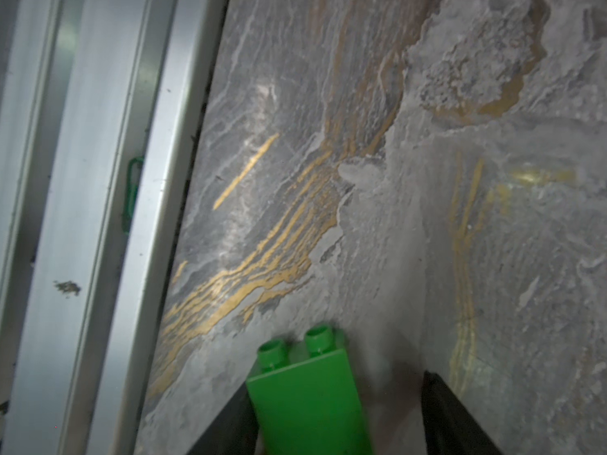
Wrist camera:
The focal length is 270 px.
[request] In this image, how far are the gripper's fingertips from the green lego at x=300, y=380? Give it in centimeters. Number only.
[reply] 2.2
